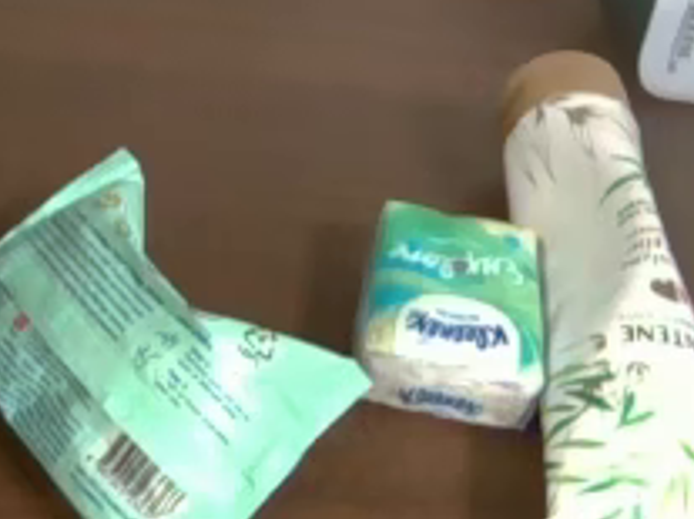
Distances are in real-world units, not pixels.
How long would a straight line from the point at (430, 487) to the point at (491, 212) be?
About 15 cm

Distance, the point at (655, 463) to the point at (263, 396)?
About 11 cm

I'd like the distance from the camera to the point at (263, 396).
About 27 cm

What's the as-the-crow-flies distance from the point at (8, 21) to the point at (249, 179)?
About 15 cm

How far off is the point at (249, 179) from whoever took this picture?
About 42 cm

